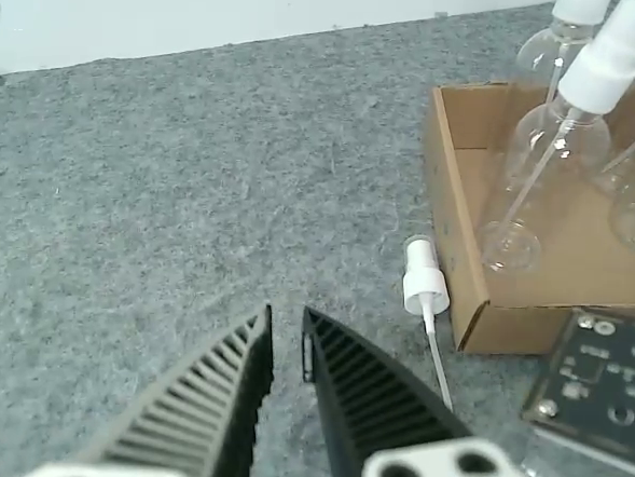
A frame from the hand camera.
**How far off is the spot at [551, 72] from whoever took this picture? No need to be exact.**
About 10 inches.

**Camera-wise, the spot at [133, 313] or the spot at [306, 202], which is closer?**
The spot at [133, 313].

**How big is the depth gap between the spot at [129, 139] and the spot at [378, 459]? No need to be exact.**
About 12 inches.

**Find the depth of the spot at [232, 250]. No need to be exact.**
About 12 inches.

**What's the camera's distance to the spot at [602, 126]? No need to be exact.**
About 8 inches.

**Not the pixel distance, the real one: how far is the spot at [129, 139] from the spot at [378, 459]? No need to be exact.**
About 14 inches.

